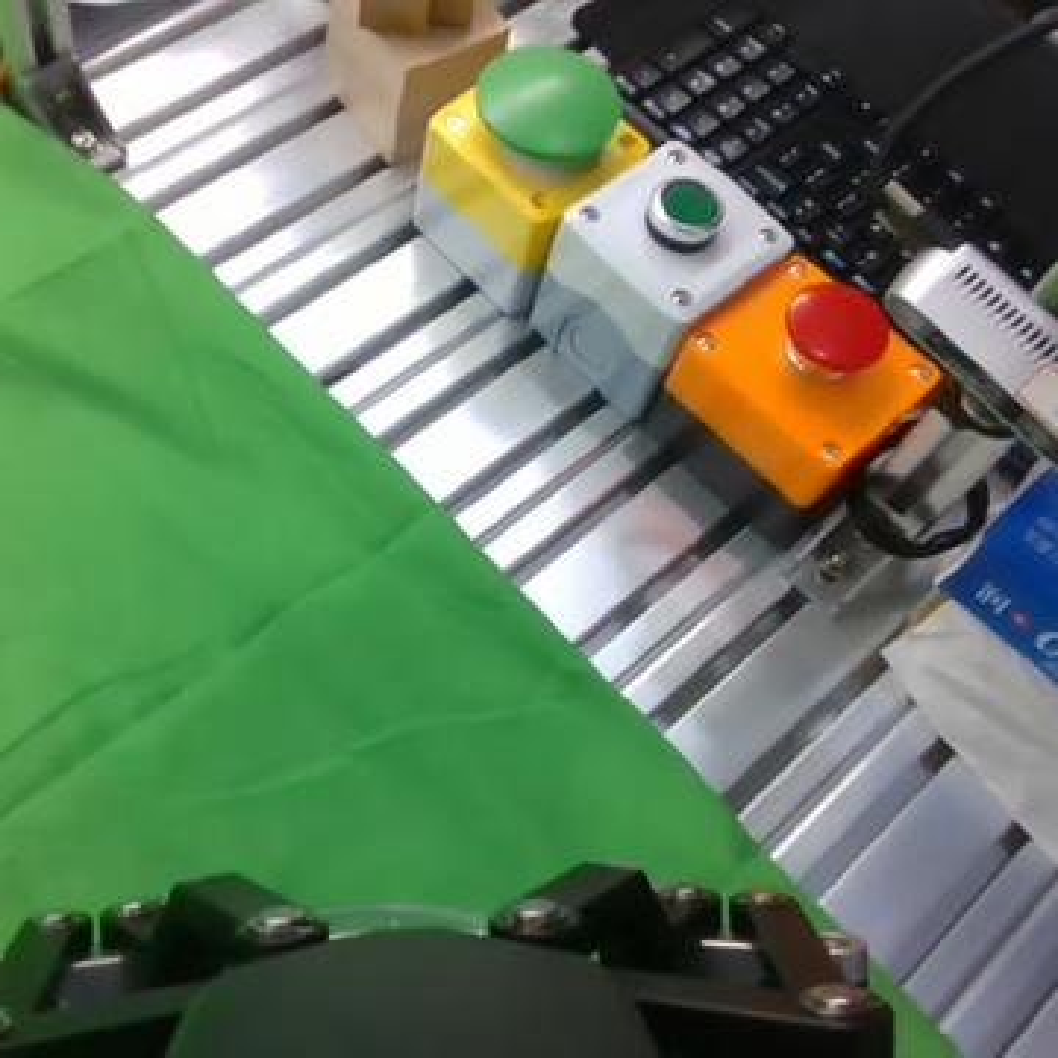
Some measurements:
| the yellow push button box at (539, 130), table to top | 8.7 centimeters |
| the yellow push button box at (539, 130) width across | 6.8 centimeters |
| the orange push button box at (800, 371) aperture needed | 8.0 centimeters |
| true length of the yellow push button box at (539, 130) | 10.1 centimeters |
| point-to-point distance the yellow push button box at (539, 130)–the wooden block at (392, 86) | 9.1 centimeters |
